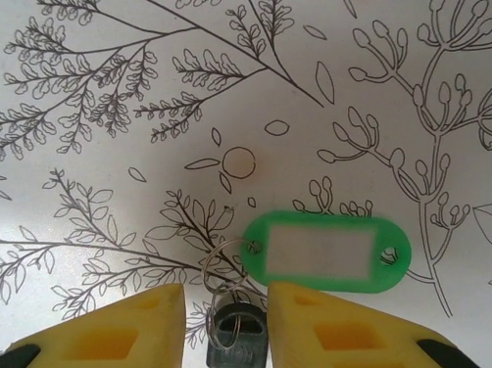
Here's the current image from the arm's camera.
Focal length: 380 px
- If objects were handed over in order from the top of the image to the bottom, which of the key near (238, 352) or the green plastic tag near (324, 252) would be handed over first?
= the green plastic tag
- From the camera's view, can you rule out the green plastic tag near (324, 252) being to the right of the key near (238, 352)?
= no
- Interpolating halfway from the key near (238, 352) toward the green plastic tag near (324, 252), is the new point to the left or right of where you started?
= right
